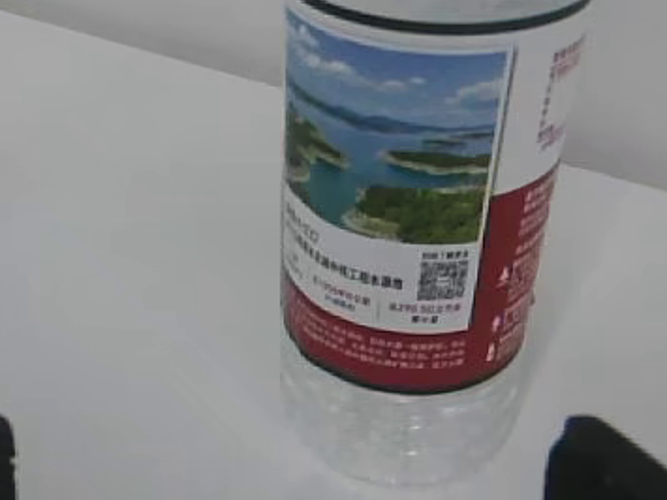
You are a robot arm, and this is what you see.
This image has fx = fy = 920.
viewer distance to the bottle at (431,181)	18.3 centimeters
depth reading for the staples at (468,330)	not in frame
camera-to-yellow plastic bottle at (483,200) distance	no yellow plastic bottle in this image
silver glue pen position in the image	not in view
